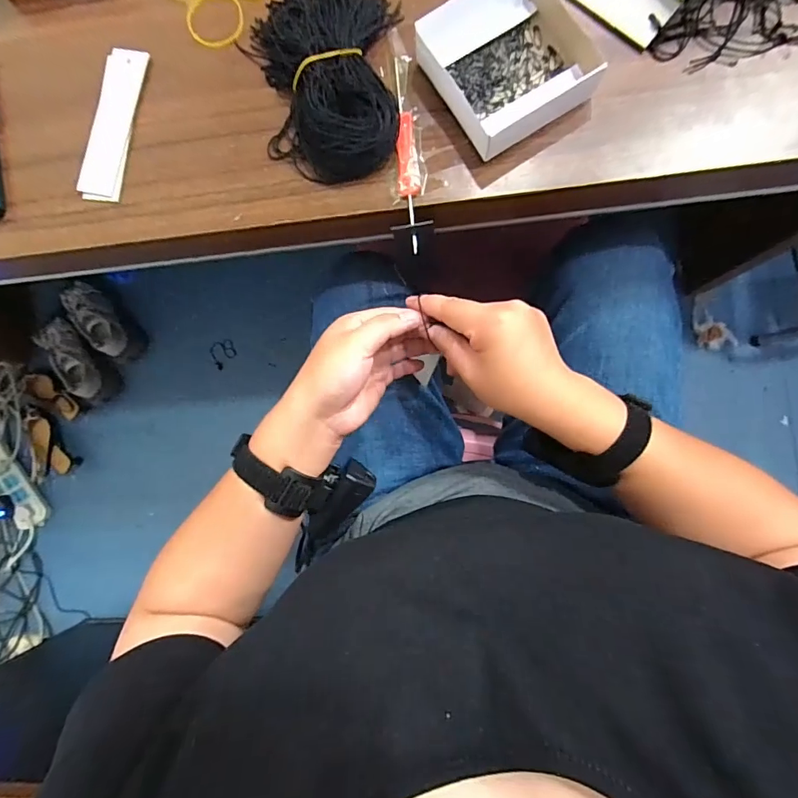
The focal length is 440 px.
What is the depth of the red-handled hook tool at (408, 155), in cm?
33.5
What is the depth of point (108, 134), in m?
0.360
